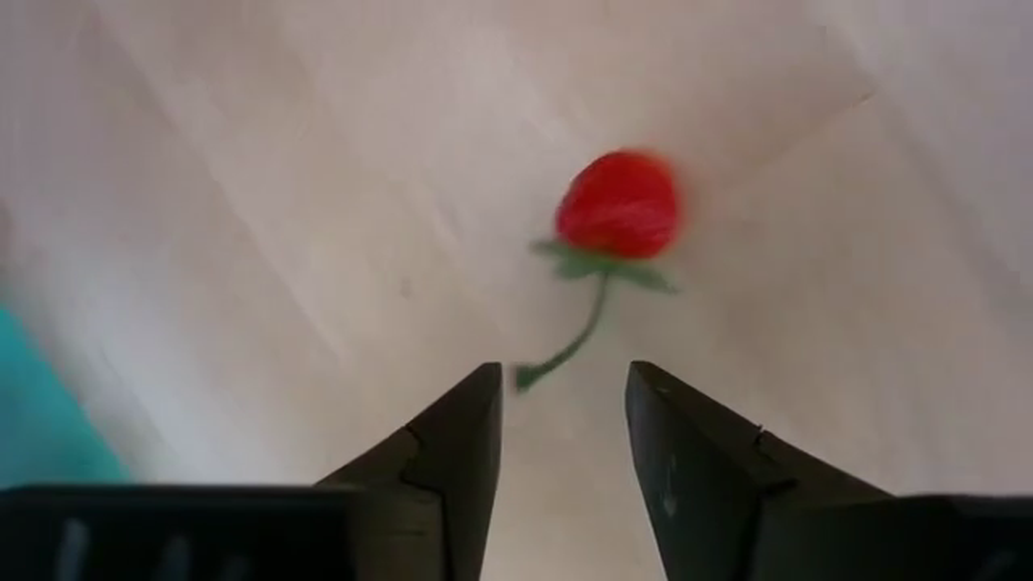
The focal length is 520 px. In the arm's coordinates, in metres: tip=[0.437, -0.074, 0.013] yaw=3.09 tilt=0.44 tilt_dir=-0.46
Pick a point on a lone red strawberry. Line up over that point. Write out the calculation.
Lone red strawberry: pixel (618, 205)
Spot straight below the gripper: (586, 369)
Gap right in the image ~ 0.009 m
Gap up in the image ~ 0.038 m
Image right, in the arm's axes = (cos(yaw), sin(yaw)) = (cos(3.09), sin(3.09)) = (-0.999, 0.052)
Image up, in the arm's axes = (-sin(yaw), cos(yaw)) = (-0.052, -0.999)
Move = gap right * image right + gap up * image up = 0.009 * (-0.999, 0.052) + 0.038 * (-0.052, -0.999) = (-0.011, -0.037) m
New position = tip + move = (0.437, -0.074) + (-0.011, -0.037) = (0.426, -0.111) m
Distance to move = sqrt((-0.011)**2 + (-0.037)**2) = 0.039 m
Lined up before moving (within 0.02 m)? 0.039 >= 0.02, so no
